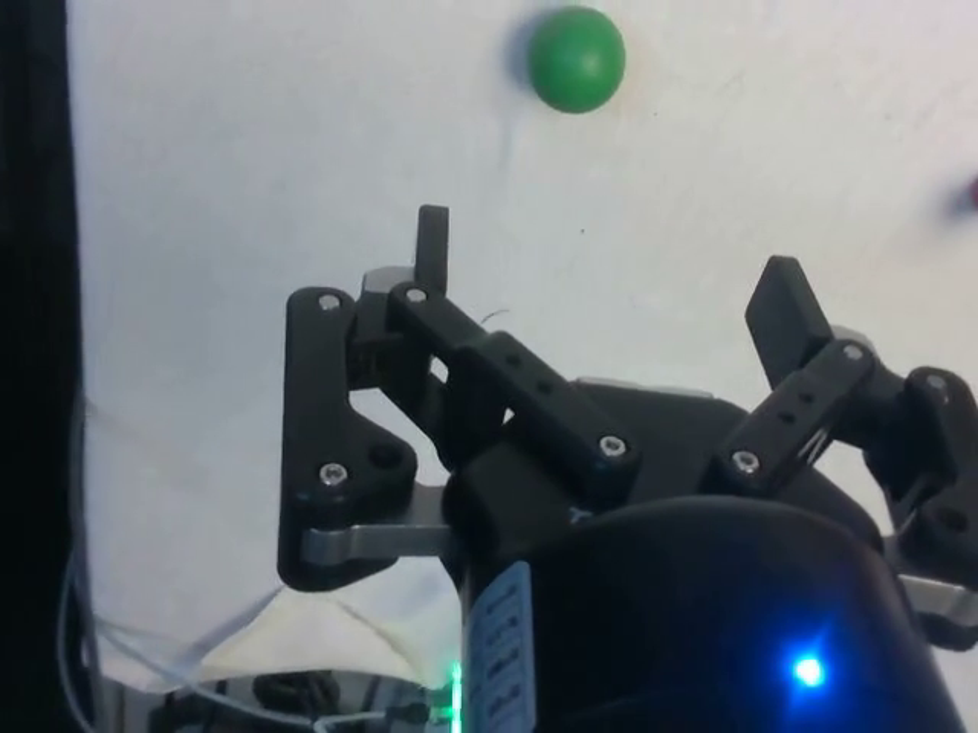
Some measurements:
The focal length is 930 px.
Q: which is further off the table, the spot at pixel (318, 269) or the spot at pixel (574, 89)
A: The spot at pixel (574, 89).
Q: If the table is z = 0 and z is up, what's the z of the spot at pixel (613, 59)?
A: Approx. 3.6 centimeters.
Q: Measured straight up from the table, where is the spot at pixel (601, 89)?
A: Approx. 4.0 centimeters.
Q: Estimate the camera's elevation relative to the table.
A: Approx. 43.8 centimeters.
